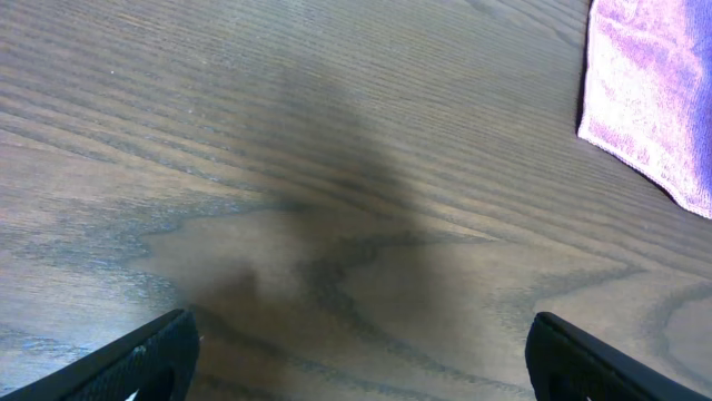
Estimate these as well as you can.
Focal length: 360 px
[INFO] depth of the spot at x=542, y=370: 3.5 in
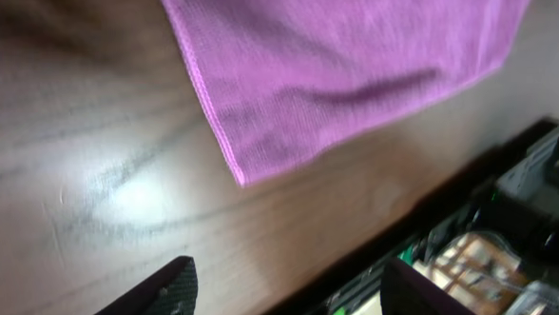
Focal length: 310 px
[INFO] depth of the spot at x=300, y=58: 7.0 in
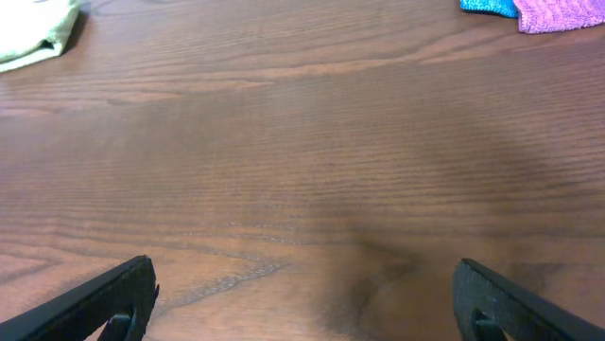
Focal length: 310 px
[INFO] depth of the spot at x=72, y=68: 17.0 in
